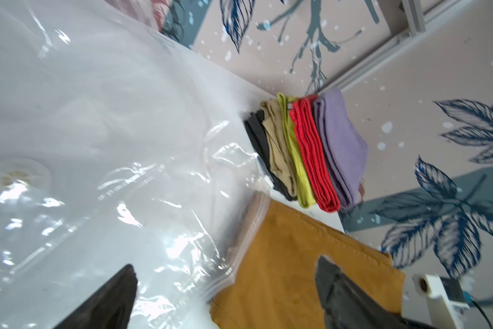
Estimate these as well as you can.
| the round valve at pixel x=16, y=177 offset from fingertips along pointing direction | 11.7 centimeters |
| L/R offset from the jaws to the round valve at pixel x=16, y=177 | 23.3 centimeters left |
